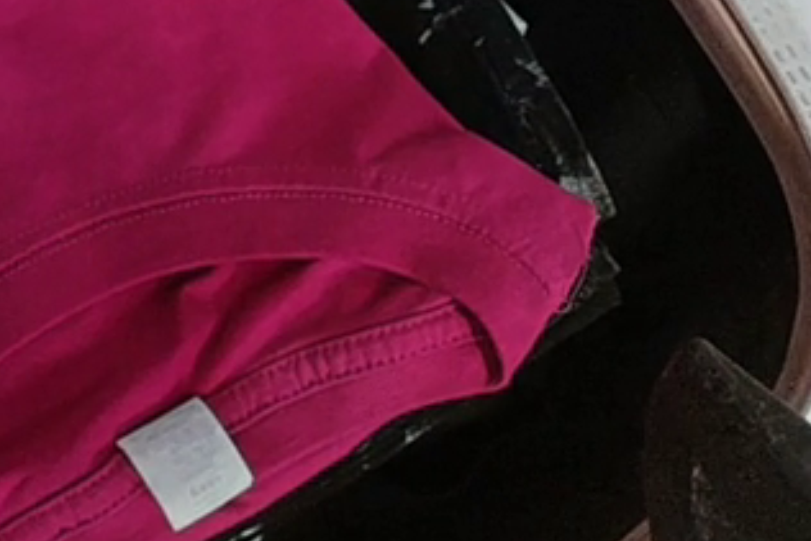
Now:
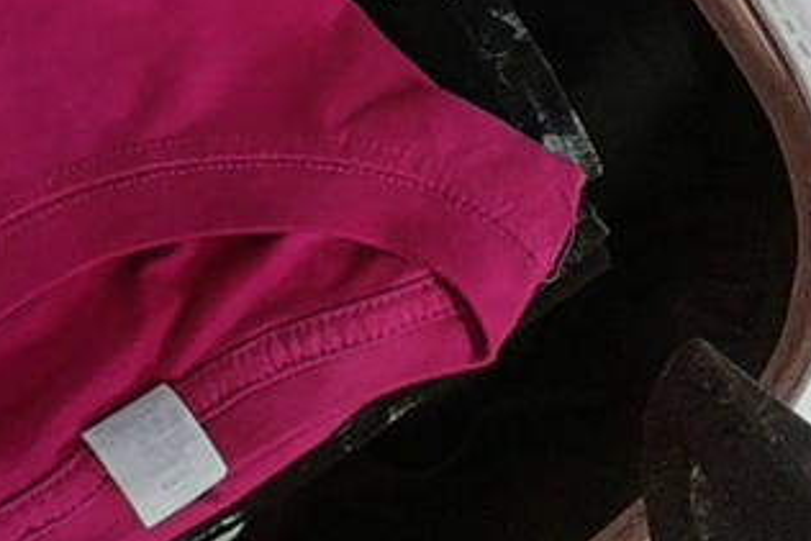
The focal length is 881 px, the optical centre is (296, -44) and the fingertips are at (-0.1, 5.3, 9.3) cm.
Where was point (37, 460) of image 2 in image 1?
[73, 464]
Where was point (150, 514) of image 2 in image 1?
[178, 518]
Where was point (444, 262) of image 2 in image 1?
[465, 291]
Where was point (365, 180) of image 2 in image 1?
[394, 213]
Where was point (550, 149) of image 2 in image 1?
[566, 190]
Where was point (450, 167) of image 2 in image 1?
[473, 203]
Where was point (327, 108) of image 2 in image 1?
[360, 145]
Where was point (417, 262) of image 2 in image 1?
[439, 290]
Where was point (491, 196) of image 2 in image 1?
[510, 230]
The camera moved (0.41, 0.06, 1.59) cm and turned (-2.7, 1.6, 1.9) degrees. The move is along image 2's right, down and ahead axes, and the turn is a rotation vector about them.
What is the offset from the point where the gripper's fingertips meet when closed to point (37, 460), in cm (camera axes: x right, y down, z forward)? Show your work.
In image 1: (73, 464)
Lens distortion: large, but it mostly cancels out here
With the camera's turn undone = (73, 464) rotated by (2.7, -1.6, -1.9) degrees = (69, 421)
Disparity in y = 421 - 460 = -39 px
Pixels from centre = 421 - (-44) = 465 px
Depth = (focal length * move down - pixels from centre * move ahead) / disparity = (881 * 0.06 - 465 * 1.59) / (-39) = (52.86 - 739.35) / (-39) = -686.49 / (-39) = 17.6 cm
Right of the camera: about -6.1 cm
Down from the camera: about 11.8 cm
From the fingertips = (right, down, depth) - fingertips = (-6.1, 11.8, 17.6) - (-0.1, 5.3, 9.3) = (-6.0, 6.5, 8.3) cm
Between the fingers? no
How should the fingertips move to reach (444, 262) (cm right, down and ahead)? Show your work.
In image 1: (465, 291)
Lens distortion: too large to triangulate
Estimated depth: about 19.1 cm
Right of the camera: about 3.4 cm
Down from the camera: about 7.0 cm
From the fingertips = (right, down, depth) - fingertips = (3.4, 7.0, 19.1) - (-0.1, 5.3, 9.3) = (3.5, 1.7, 9.8) cm
Between the fingers? no
